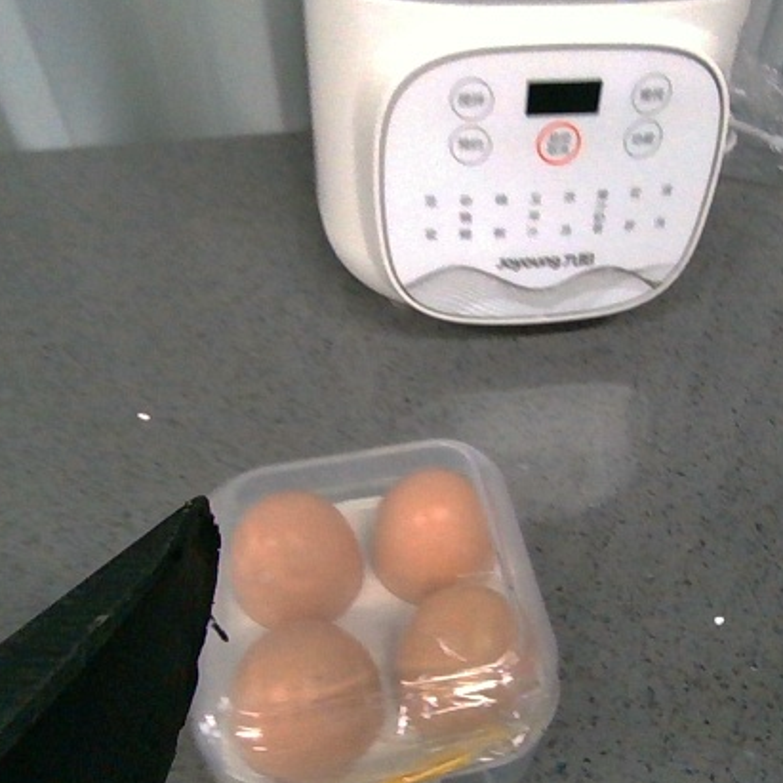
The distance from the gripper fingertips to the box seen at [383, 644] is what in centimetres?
13.3 centimeters
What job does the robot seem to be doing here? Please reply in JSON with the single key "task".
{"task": "handling a clear container of eggs on a countertop"}
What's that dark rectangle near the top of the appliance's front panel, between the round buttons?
A small display screen
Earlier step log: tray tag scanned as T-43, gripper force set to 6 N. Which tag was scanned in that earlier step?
The tray tag scanned earlier was T-43.
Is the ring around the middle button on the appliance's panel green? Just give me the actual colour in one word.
Red
